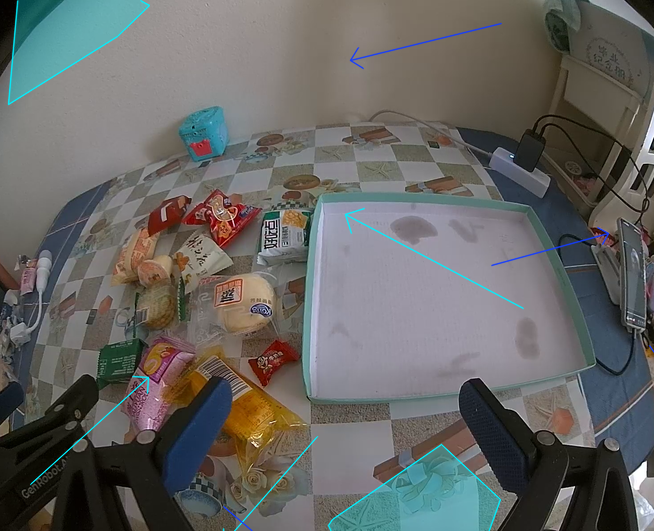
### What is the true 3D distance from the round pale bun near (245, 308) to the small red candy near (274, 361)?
roughly 5.2 centimeters

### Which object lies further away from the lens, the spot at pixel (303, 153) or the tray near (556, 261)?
I think the spot at pixel (303, 153).

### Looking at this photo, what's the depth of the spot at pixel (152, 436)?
Approximately 5.9 centimeters.

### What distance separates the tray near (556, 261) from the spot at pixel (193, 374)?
The distance is about 40.5 centimeters.

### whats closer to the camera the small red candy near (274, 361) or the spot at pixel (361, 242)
The small red candy near (274, 361), it seems.

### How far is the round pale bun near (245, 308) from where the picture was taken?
That's 22.6 centimeters.

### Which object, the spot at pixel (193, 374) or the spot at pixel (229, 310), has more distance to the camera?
The spot at pixel (229, 310) is more distant.

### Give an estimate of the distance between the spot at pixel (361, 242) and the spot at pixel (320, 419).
Somewhere around 19.3 centimeters.

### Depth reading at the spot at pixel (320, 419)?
I'd say 20.1 centimeters.

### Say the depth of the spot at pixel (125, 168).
Close to 53.3 centimeters.

